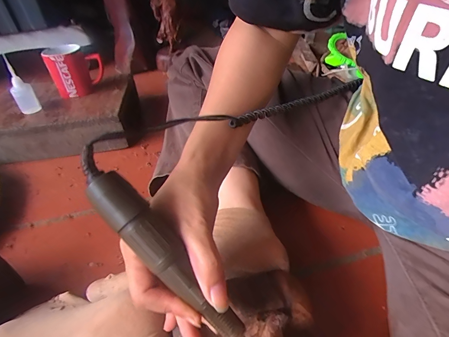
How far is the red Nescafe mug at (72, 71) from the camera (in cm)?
62.4
